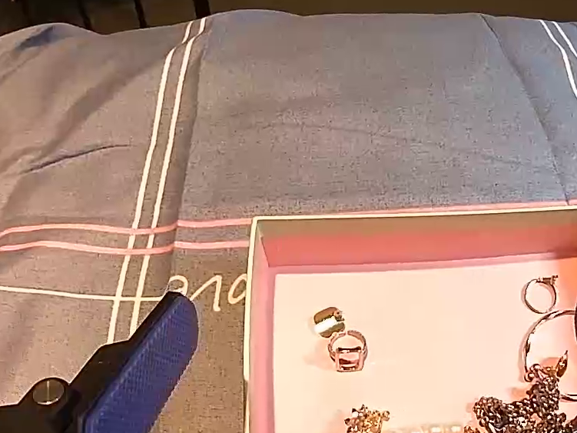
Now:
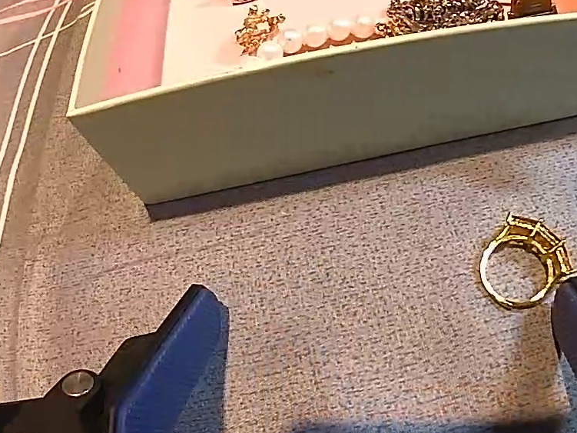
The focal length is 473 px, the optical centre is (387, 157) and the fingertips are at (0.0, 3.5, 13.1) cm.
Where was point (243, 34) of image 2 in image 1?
[352, 425]
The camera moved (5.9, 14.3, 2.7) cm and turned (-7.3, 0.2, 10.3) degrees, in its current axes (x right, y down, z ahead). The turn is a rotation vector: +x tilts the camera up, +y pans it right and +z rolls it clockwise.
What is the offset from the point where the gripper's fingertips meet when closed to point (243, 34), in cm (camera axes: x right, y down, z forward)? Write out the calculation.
In image 1: (352, 425)
Lens distortion: too large to triangulate
Estimated depth ≈ 17.3 cm
Right of the camera ≈ -5.6 cm
Down from the camera ≈ -4.8 cm
From the fingertips = (right, down, depth) − fingertips = (-5.6, -4.8, 17.3) − (0.0, 3.5, 13.1) = (-5.6, -8.3, 4.2) cm
Would closing now pinch that exact spot? no
